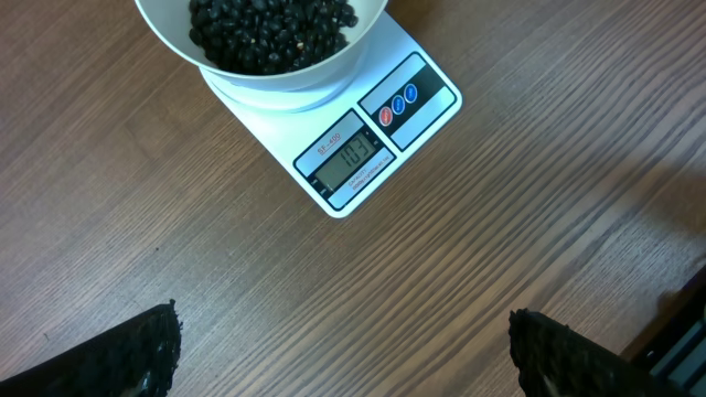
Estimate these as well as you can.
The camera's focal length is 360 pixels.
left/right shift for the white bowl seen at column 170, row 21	5 inches left
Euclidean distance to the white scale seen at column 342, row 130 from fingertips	9 inches
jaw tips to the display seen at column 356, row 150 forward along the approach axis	8 inches
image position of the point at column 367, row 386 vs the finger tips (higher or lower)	lower
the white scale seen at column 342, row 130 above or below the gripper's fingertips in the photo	above
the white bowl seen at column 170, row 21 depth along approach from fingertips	8 inches
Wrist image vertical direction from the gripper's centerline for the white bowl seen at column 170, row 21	up
